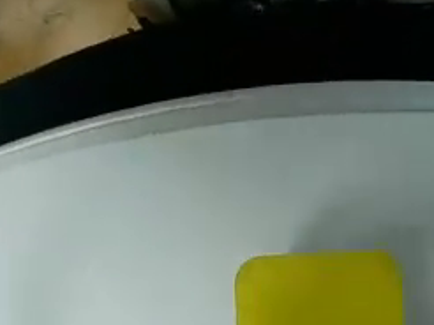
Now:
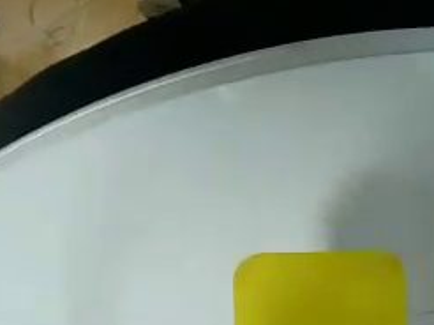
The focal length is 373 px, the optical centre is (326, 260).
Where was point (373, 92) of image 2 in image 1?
[315, 167]
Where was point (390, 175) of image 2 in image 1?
hidden
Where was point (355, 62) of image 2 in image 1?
[299, 125]
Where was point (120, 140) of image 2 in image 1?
[41, 193]
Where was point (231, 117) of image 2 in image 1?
[150, 184]
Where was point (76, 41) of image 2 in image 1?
[70, 32]
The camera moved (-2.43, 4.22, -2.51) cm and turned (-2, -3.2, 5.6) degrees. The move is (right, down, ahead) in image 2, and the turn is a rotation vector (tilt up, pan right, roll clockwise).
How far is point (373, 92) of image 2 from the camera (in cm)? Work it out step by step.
Same point in image 1: (315, 167)
Lens distortion: too large to triangulate
Depth by eye ~ 17.7 cm
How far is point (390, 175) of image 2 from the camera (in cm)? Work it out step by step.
Same point in image 1: hidden, so can't triangulate
Depth by eye ~ 17.8 cm
